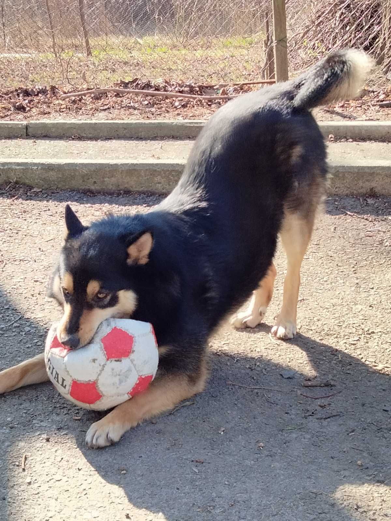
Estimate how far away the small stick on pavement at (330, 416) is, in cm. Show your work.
Edge pixels: (316, 419), (342, 414)
Real size ≈ 15.3 cm
Apparent size = √((342 − 316)² + (419 − 414)²) = 26 px
Focal length ≈ 550 px
Depth = focal length × real size / apparent size = 550 × 15.3 / 26 = 323.7 cm
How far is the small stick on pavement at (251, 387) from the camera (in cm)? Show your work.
Edge pixels: (227, 383), (281, 392)
Real size ≈ 34.8 cm
Apparent size = √((281 − 227)² + (392 − 383)²) = 55 px
Depth = focal length × real size / apparent size = 550 × 34.8 / 55 = 348.0 cm
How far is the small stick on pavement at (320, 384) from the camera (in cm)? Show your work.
Edge pixels: (301, 384), (334, 384)
Real size ≈ 21.0 cm
Apparent size = 334 − 301 = 33 px
Depth = focal length × real size / apparent size = 550 × 21.0 / 33 = 350.0 cm
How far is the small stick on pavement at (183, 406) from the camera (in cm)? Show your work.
Edge pixels: (169, 413), (194, 401)
Real size ≈ 17.1 cm
Apparent size = √((194 − 169)² + (413 − 401)²) = 28 px
Depth = focal length × real size / apparent size = 550 × 17.1 / 28 = 335.9 cm
